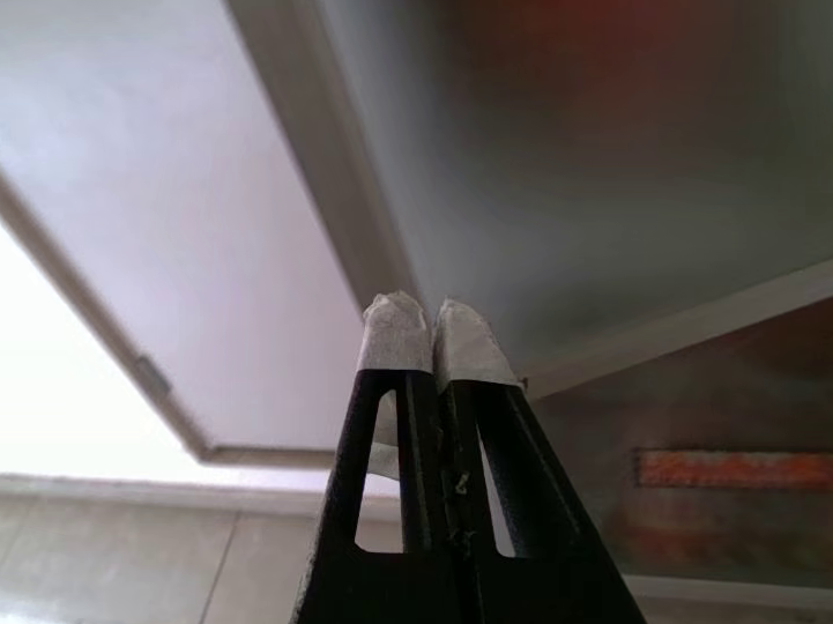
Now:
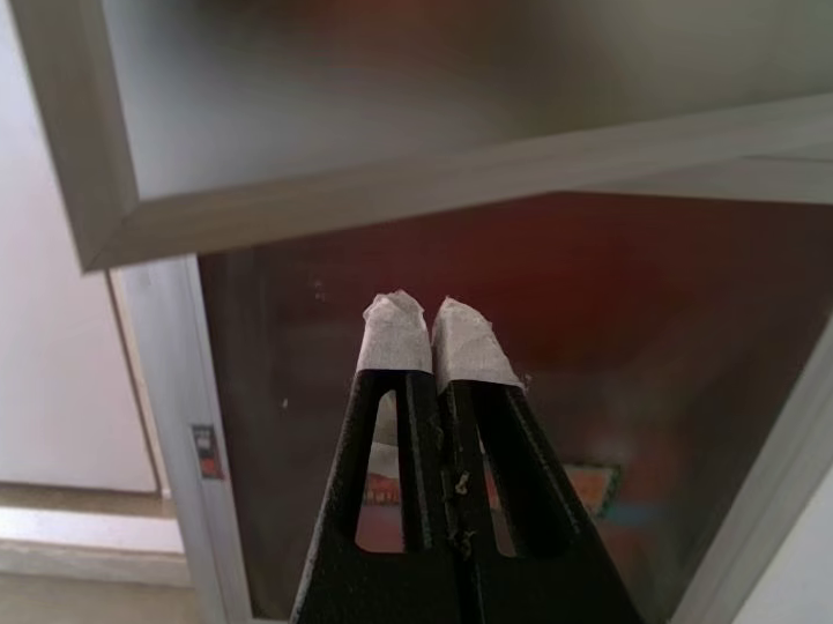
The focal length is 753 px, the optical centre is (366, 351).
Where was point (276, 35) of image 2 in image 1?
[552, 272]
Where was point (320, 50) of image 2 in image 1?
[587, 270]
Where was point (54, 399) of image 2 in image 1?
hidden
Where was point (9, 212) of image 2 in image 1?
[301, 254]
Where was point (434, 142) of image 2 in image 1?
[691, 299]
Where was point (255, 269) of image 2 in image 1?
hidden
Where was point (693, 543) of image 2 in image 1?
out of view
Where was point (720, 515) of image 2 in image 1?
out of view
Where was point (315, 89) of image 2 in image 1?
[585, 293]
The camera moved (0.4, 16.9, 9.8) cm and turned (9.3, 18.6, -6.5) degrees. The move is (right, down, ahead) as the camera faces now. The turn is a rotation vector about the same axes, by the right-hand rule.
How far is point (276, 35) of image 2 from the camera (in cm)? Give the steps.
Match in image 1: (552, 272)
Lens distortion: small
Corrected for the turn = (552, 272) rotated by (-9.3, -18.6, 6.5) degrees = (304, 403)
Shift in y = 403 − 35 = 368 px
Pixels from centre = 403 − 351 = 52 px
Depth = (focal length × move down − pixels from centre × move ahead) ÷ shift = (753 × 16.9 − 52 × 9.8) ÷ 368 = (12725.7 − 509.6) ÷ 368 = 12216.1 ÷ 368 = 33.2 cm
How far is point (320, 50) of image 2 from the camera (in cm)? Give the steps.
Match in image 1: (587, 270)
Lens distortion: small
Corrected for the turn = (587, 270) rotated by (-9.3, -18.6, 6.5) degrees = (337, 405)
Shift in y = 405 − 50 = 355 px
Pixels from centre = 405 − 351 = 54 px
Depth = (focal length × move down − pixels from centre × move ahead) ÷ shift = (753 × 16.9 − 54 × 9.8) ÷ 355 = (12725.7 − 529.2) ÷ 355 = 12196.5 ÷ 355 = 34.4 cm
